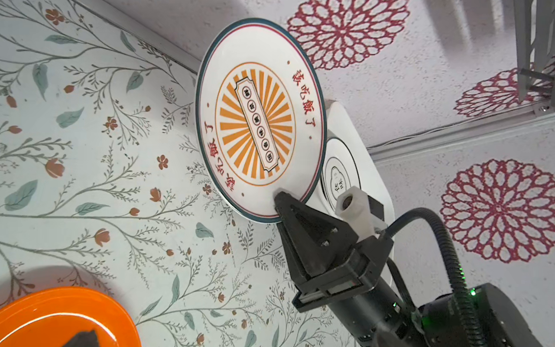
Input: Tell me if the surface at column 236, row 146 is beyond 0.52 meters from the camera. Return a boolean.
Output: false
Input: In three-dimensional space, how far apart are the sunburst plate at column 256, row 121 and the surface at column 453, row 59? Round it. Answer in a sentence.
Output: The segment joining the sunburst plate at column 256, row 121 and the surface at column 453, row 59 has a length of 0.42 meters.
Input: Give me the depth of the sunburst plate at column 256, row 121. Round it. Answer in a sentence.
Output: Relative to the camera, the sunburst plate at column 256, row 121 sits at a depth of 0.29 meters.
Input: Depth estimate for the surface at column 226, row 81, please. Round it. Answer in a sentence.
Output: The depth at the surface at column 226, row 81 is 0.25 meters.
